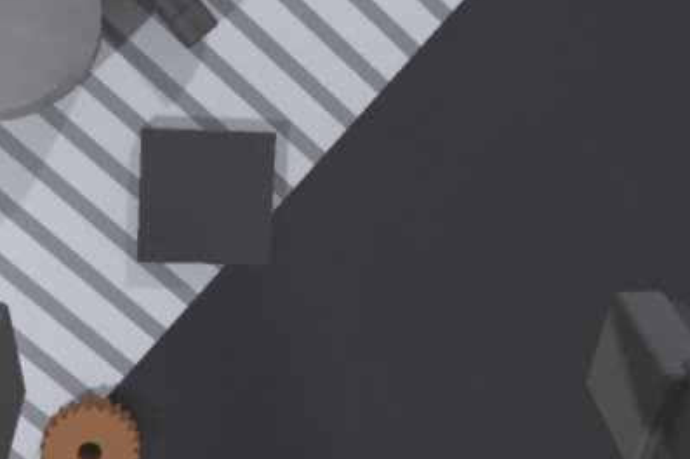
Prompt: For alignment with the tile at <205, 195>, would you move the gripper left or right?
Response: For the tile at <205, 195>, it's left.

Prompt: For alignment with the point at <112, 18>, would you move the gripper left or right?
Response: For the point at <112, 18>, it's left.

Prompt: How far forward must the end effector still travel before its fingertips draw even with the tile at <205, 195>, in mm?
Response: 211 millimetres forward.

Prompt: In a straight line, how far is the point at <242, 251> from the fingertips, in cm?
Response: Distance is 25.1 centimetres.

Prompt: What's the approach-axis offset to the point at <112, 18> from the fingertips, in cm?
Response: About 24.8 centimetres, forward only.

